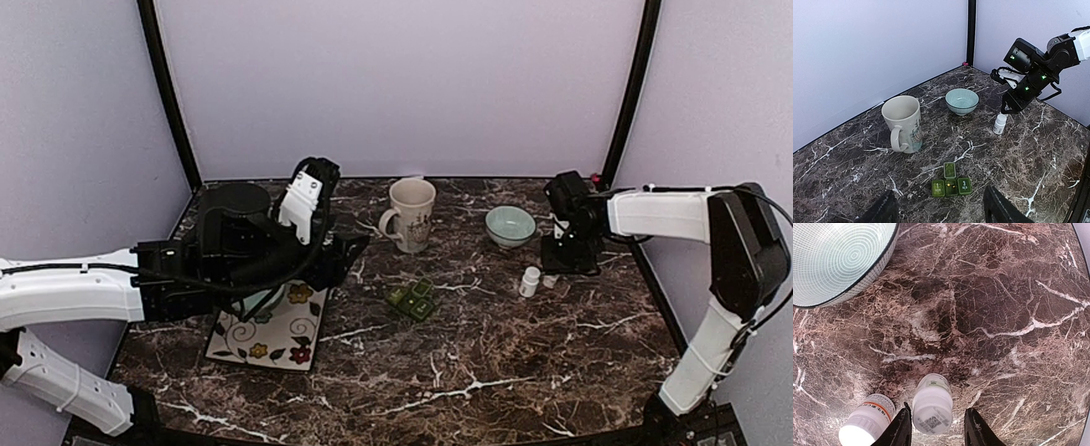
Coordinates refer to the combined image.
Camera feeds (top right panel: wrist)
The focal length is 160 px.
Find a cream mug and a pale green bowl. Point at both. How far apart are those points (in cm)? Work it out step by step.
Cream mug: pixel (903, 123), depth ≈ 33.9 cm
Pale green bowl: pixel (962, 100), depth ≈ 55.3 cm
Gap across the image ≈ 17.2 cm
Depth gap = 55.3 - 33.9 = 21.4 cm
Straight-line distance = sqrt(gap across the image^2 + depth gap^2) = sqrt(17.2^2 + 21.4^2) = 27.5 cm
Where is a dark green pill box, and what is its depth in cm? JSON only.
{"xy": [951, 183], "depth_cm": 33.8}
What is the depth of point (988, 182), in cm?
35.1
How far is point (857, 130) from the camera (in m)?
0.50
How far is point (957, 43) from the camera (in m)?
0.77
